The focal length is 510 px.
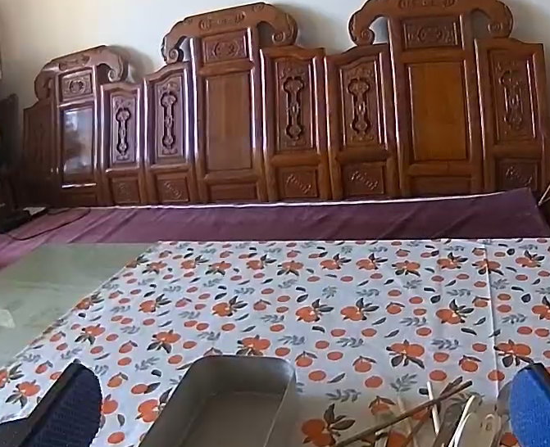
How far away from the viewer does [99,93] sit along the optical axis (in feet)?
6.34

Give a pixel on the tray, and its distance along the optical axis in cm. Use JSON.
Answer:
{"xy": [213, 444], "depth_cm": 50.0}

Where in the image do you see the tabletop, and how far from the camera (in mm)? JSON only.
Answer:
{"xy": [391, 318], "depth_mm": 692}

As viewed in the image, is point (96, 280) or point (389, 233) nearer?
point (96, 280)

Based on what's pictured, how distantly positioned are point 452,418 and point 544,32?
53.98 inches

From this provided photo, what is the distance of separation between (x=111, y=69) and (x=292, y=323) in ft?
5.11

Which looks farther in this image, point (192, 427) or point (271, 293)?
point (271, 293)

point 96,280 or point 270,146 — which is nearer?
point 96,280

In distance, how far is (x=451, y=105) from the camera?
4.792 feet

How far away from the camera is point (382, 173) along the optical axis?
156.4 centimetres

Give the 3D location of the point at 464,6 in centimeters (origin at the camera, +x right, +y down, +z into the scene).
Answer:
(57.8, -68.0, 138.6)

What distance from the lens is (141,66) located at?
1892 millimetres

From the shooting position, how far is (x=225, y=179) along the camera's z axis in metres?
1.77

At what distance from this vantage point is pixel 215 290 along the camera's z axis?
856mm

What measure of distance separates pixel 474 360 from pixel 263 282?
0.40m

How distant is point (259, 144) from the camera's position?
170.5 centimetres

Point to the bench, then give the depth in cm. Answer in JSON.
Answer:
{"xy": [309, 170], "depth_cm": 165.3}

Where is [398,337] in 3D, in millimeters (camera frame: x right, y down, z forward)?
(162, 151, 641)

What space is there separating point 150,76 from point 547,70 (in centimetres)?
141.2

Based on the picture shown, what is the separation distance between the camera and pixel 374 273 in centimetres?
83.7
